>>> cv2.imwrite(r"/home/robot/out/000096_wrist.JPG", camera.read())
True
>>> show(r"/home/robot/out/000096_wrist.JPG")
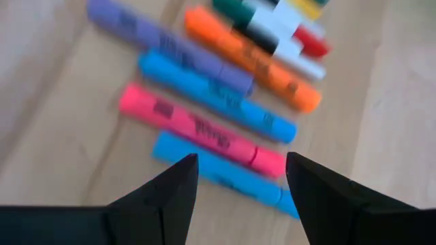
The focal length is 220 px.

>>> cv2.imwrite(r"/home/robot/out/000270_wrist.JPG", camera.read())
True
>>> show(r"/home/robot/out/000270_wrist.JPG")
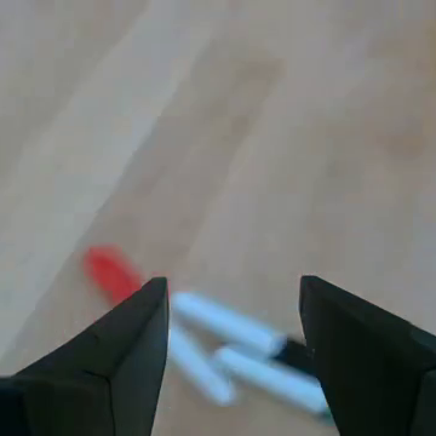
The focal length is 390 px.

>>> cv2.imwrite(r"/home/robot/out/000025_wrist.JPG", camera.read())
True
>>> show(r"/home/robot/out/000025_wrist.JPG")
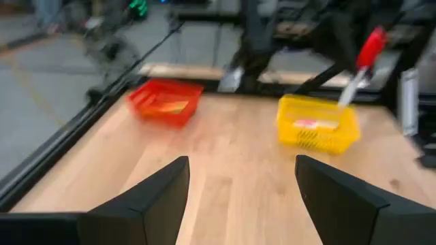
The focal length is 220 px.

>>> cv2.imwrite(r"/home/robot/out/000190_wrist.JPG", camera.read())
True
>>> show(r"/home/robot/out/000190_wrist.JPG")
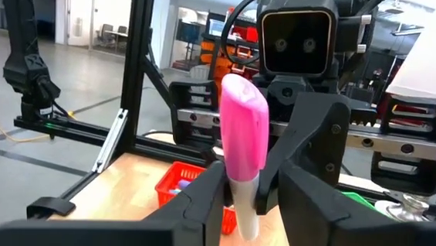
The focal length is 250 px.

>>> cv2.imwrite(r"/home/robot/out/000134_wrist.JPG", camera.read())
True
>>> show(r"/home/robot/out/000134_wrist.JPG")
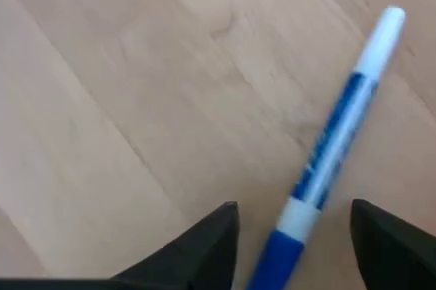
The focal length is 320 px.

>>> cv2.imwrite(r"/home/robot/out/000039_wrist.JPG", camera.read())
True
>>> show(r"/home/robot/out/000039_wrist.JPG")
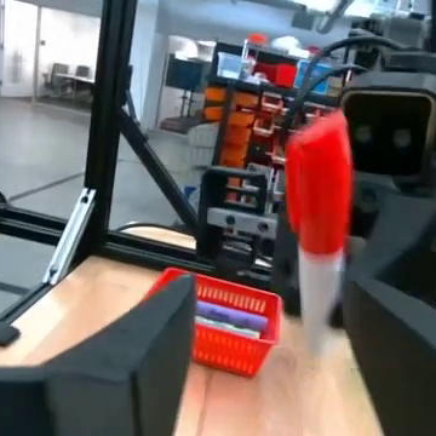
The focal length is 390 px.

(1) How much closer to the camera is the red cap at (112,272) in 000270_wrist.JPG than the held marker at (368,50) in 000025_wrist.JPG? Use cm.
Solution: 5.3 cm.
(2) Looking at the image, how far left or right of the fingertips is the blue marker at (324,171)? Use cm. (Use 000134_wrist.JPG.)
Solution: Right 1.1 cm.
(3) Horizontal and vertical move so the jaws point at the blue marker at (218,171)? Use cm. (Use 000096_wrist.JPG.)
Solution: Left 1.1 cm, then down 2.3 cm.
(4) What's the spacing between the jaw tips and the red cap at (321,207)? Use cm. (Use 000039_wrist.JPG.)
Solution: 2.7 cm.
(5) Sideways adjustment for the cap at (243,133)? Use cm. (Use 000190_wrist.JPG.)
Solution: Left 0.4 cm.
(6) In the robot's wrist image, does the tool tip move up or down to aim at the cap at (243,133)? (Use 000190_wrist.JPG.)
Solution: Up.
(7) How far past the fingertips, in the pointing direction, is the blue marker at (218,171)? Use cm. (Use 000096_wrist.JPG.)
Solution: 2.7 cm.
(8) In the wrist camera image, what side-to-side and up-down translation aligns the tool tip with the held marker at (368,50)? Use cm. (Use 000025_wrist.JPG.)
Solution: Right 15.2 cm, then up 5.0 cm.
